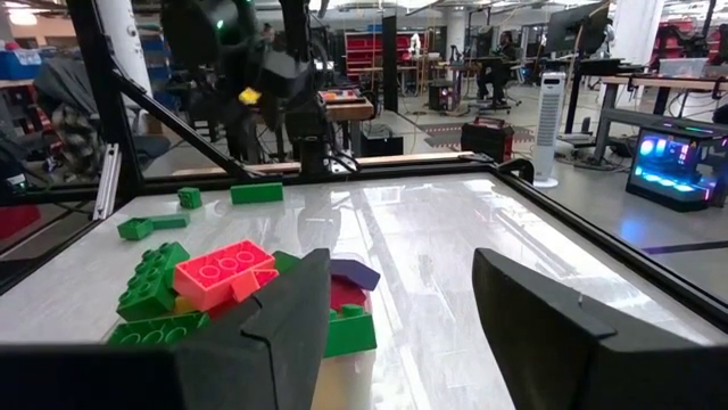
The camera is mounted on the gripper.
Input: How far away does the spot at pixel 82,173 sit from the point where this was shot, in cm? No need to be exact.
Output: 234
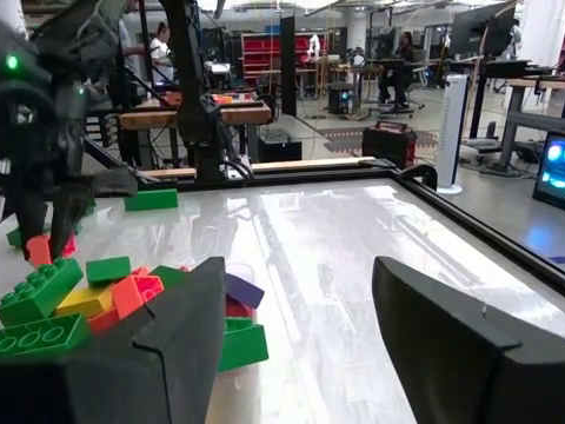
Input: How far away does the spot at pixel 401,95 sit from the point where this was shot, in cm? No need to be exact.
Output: 450
